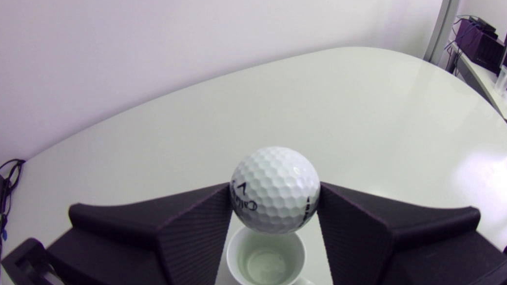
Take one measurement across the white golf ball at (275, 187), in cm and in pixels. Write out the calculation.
True size ≈ 4.9 cm
Endpoints: (275, 146), (275, 234)
Apparent size = 234 − 146 = 88 px
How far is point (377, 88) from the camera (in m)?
0.561
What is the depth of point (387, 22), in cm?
79.1
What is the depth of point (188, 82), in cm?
54.6
